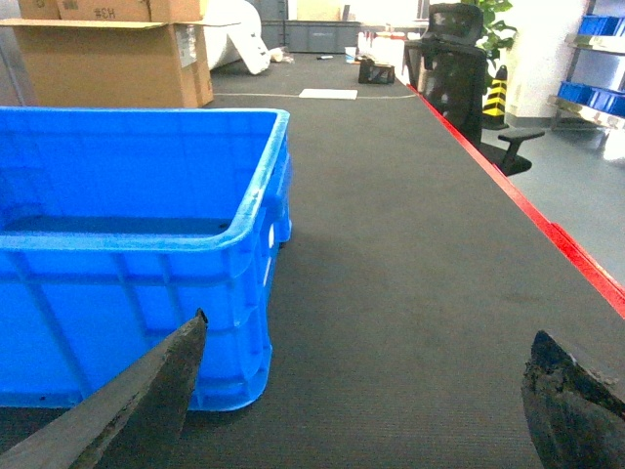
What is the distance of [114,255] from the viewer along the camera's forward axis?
0.791 ft

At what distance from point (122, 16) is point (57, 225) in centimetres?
76.5

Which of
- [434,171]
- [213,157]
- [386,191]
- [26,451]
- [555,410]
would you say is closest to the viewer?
[26,451]

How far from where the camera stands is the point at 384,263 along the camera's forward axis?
20.36 inches

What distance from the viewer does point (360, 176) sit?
78.5 cm

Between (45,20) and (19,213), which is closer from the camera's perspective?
(19,213)

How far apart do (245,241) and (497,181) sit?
65.6 centimetres

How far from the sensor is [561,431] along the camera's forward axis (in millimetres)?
82

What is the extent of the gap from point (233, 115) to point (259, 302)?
0.282 m

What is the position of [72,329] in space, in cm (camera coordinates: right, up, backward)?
(-17.6, -6.3, -27.7)

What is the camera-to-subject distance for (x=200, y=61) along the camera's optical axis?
122.4 cm

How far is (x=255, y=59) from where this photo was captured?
1.810m

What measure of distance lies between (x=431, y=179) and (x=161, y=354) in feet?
2.476

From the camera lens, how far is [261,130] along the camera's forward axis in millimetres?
506

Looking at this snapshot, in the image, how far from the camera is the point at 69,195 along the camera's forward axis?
564mm

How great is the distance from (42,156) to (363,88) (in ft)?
4.166

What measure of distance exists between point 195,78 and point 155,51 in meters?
0.160

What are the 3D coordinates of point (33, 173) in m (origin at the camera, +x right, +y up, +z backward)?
(-0.403, 0.097, -0.546)

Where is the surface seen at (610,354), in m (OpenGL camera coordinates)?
(0.289, -0.111, -0.386)

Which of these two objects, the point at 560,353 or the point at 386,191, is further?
the point at 386,191

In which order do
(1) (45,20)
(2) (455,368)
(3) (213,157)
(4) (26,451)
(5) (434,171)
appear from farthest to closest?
1. (1) (45,20)
2. (5) (434,171)
3. (3) (213,157)
4. (2) (455,368)
5. (4) (26,451)

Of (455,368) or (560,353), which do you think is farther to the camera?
(455,368)

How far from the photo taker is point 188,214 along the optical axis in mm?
571
